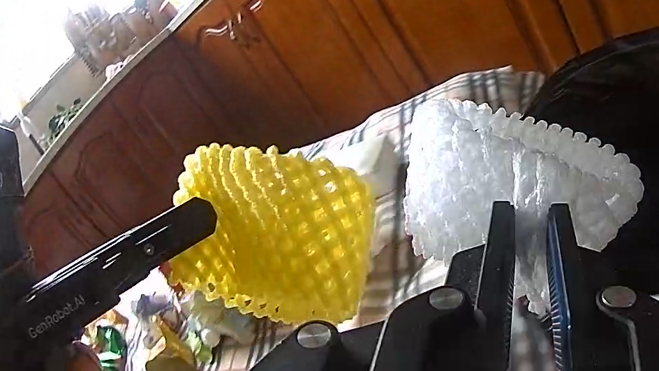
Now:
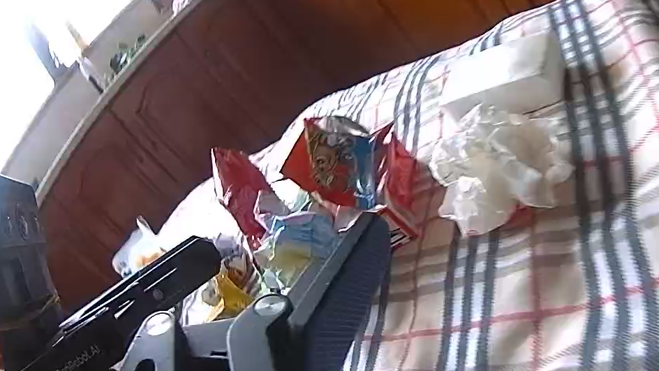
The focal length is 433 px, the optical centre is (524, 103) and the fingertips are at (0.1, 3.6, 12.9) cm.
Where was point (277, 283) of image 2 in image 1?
[197, 325]
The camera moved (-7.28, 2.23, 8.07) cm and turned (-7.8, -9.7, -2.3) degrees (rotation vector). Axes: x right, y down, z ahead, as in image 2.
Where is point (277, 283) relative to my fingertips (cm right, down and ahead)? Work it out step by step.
In image 1: (197, 325)
Lens distortion: too large to triangulate
Depth ≈ 21.5 cm
Right of the camera ≈ -15.0 cm
Down from the camera ≈ 11.0 cm
From the fingertips = (right, down, depth) − fingertips = (-15.0, 11.0, 21.5) − (0.1, 3.6, 12.9) = (-15.1, 7.4, 8.6) cm
Would closing now pinch that exact spot? no
